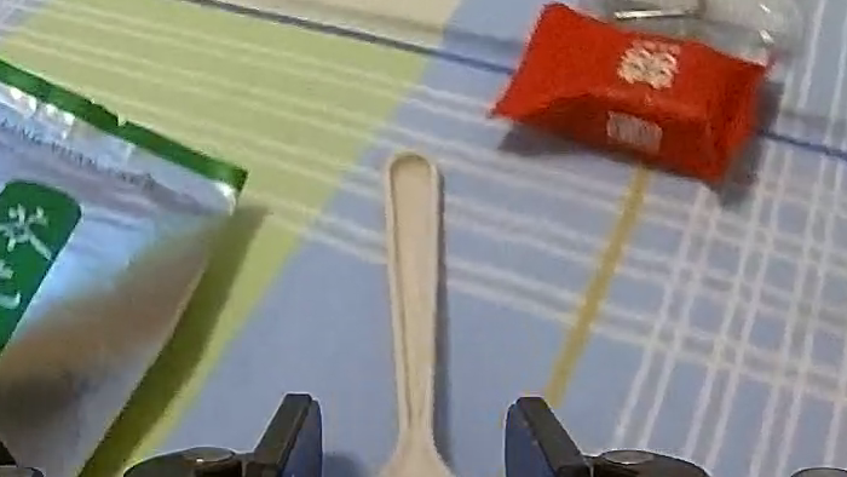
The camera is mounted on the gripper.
est. distance the red snack packet at pixel (633, 97) to the cream plastic spoon at pixel (421, 454) (inches):
4
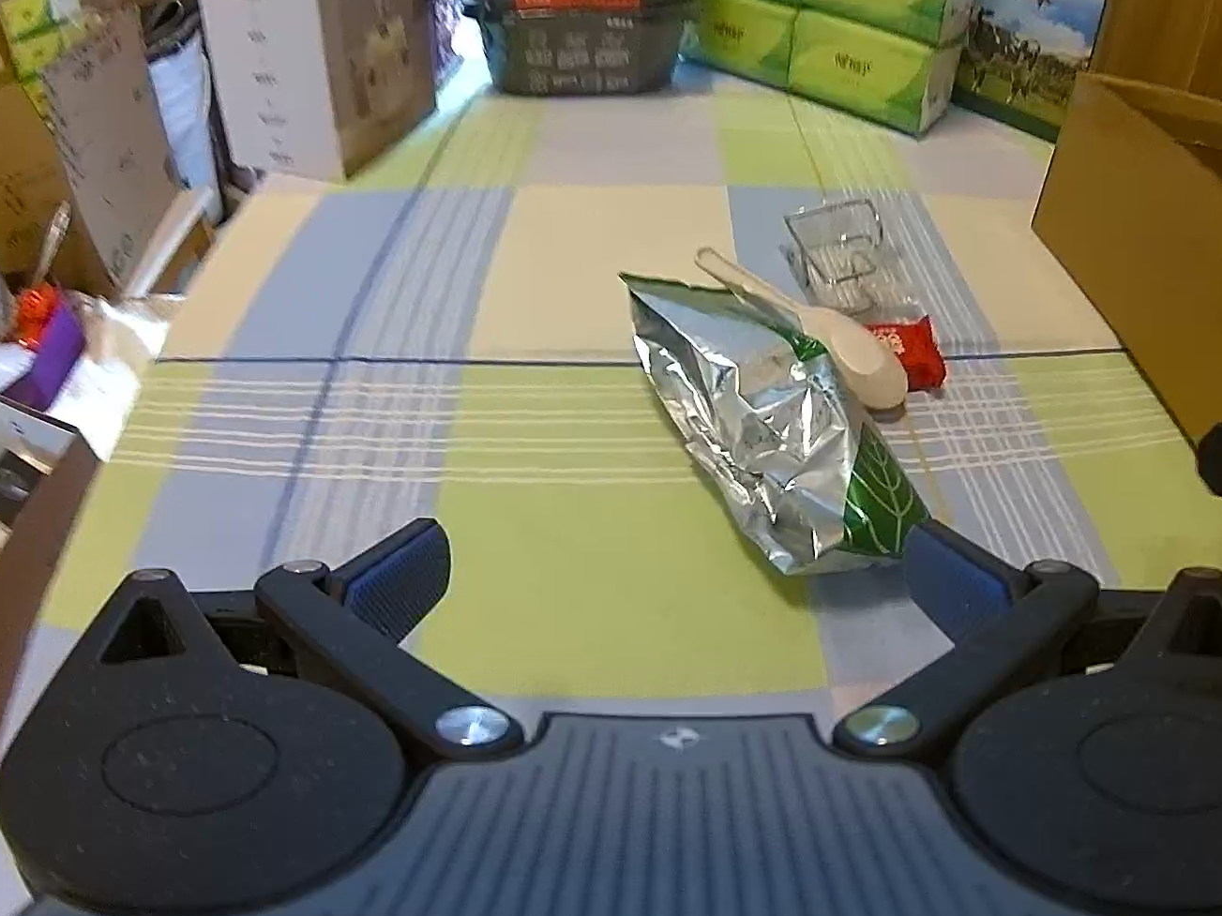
est. distance the shiny silver bag at pixel (768, 435) to the little red packet at pixel (909, 351) (inches):
4
